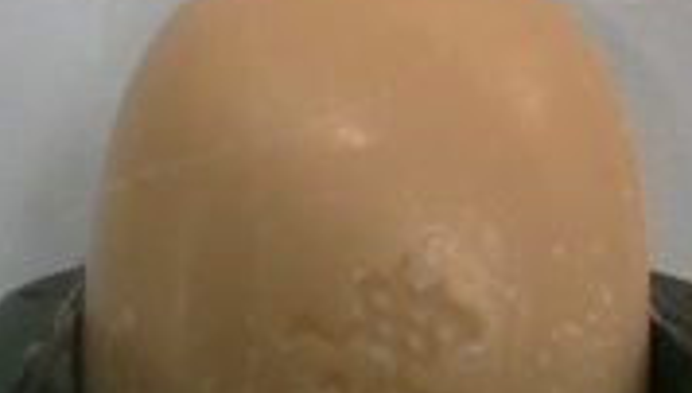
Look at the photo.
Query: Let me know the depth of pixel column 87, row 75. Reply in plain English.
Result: Pixel column 87, row 75 lies at roughly 9.9 centimeters from the camera.
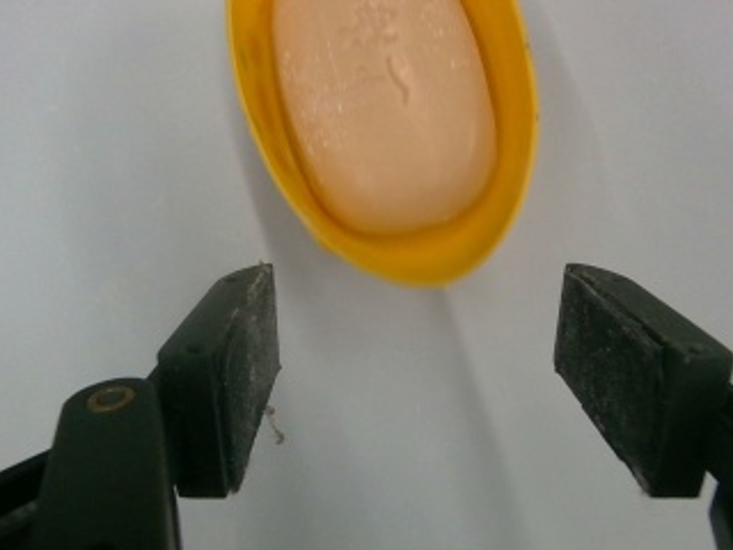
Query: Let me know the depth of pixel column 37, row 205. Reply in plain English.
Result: Pixel column 37, row 205 lies at roughly 18.7 centimeters from the camera.
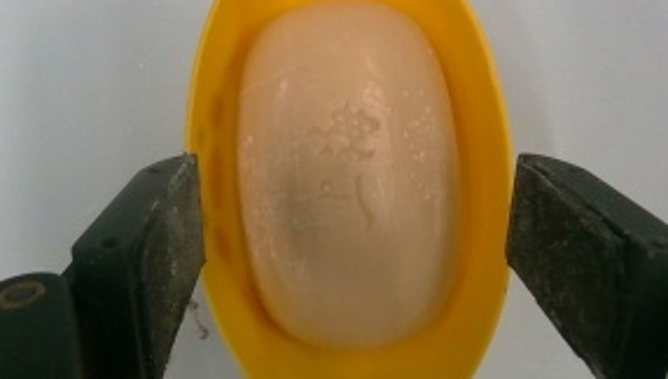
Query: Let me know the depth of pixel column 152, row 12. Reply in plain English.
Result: Pixel column 152, row 12 lies at roughly 17.3 centimeters from the camera.
